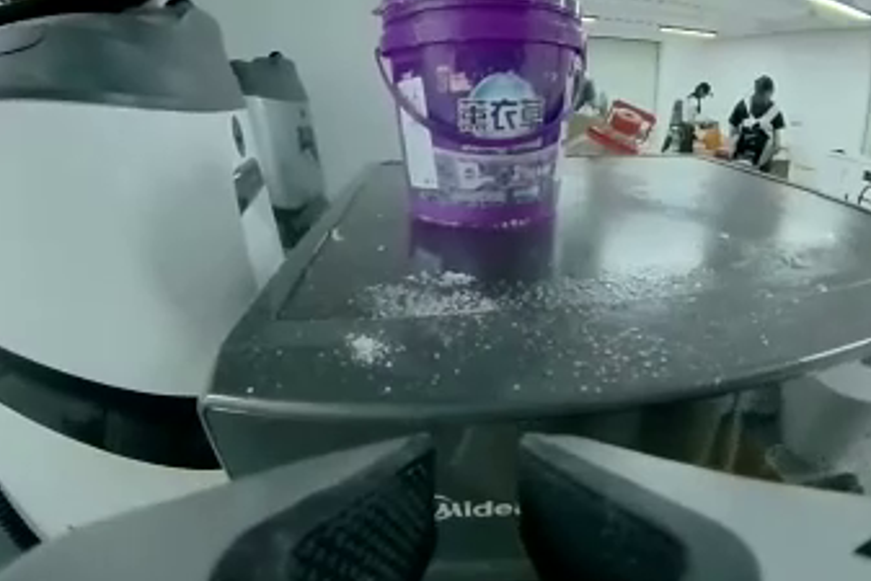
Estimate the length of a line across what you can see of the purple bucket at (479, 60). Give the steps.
Physical span ≈ 13.2 cm
Opposite edges: (396, 103), (569, 103)
Apparent span = 569 - 396 = 173 px
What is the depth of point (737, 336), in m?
0.154
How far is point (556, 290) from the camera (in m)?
0.204
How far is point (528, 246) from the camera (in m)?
0.263
